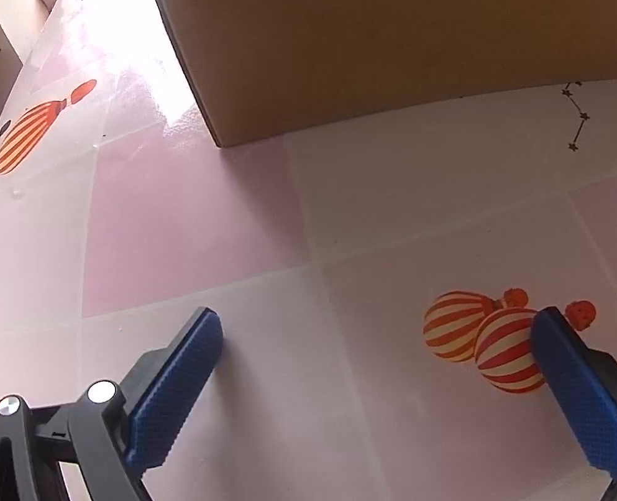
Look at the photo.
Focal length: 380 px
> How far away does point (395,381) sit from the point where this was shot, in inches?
I'd say 4.2 in.
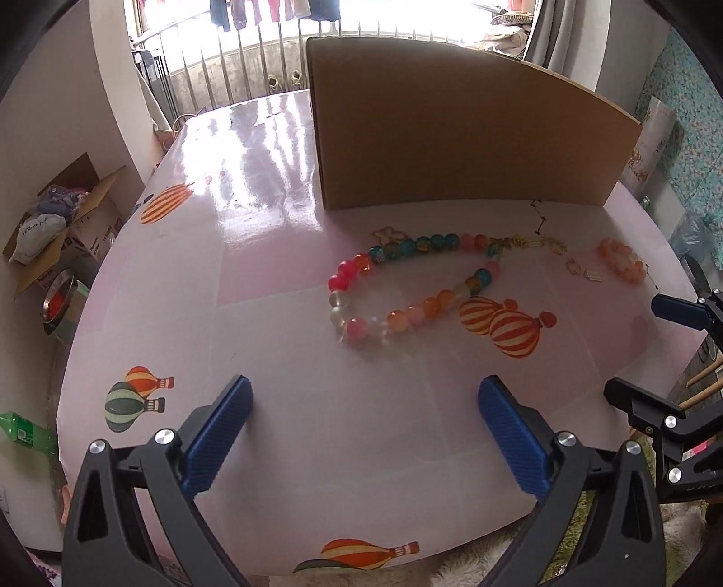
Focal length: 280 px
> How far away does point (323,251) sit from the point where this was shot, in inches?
I'd say 6.6 in.
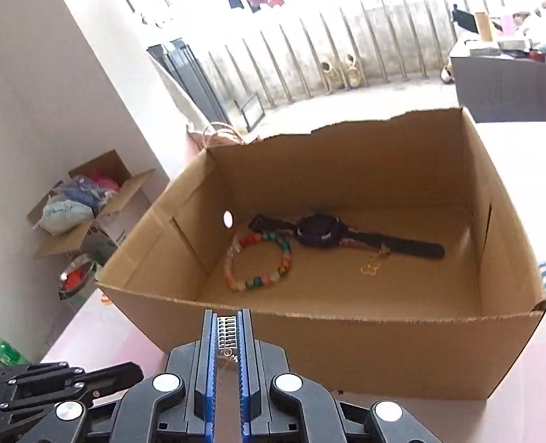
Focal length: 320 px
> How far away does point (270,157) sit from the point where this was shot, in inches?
I'd say 13.8 in.
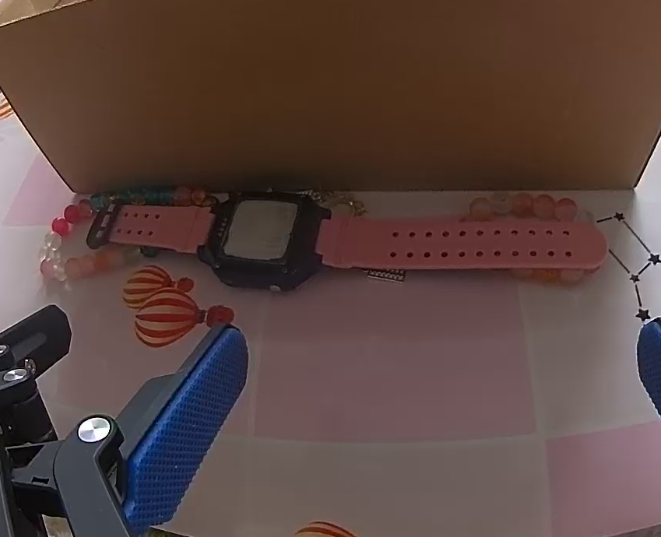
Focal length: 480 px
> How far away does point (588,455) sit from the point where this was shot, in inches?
I'd say 5.1 in.
